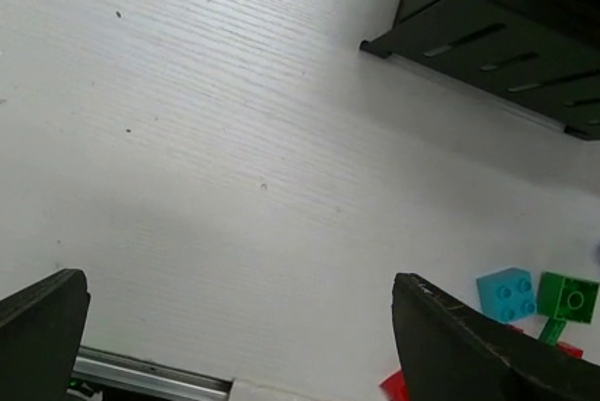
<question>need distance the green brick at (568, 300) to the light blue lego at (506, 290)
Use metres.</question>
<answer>0.051 metres</answer>
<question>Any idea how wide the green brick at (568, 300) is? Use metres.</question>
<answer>0.041 metres</answer>
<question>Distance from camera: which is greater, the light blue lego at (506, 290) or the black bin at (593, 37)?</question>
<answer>the light blue lego</answer>
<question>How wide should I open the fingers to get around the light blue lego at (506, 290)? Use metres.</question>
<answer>0.036 metres</answer>
